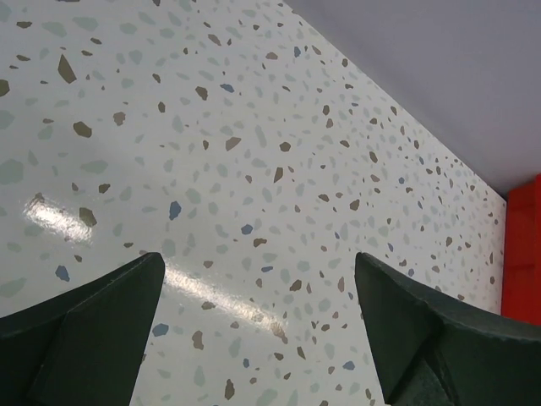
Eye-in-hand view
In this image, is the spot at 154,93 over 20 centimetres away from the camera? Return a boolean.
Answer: True
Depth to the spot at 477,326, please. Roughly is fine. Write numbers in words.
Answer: Seven centimetres.
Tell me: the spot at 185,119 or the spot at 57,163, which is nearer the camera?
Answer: The spot at 57,163.
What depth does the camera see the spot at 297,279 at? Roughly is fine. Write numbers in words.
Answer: Forty-two centimetres.
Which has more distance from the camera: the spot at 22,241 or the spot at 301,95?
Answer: The spot at 301,95.
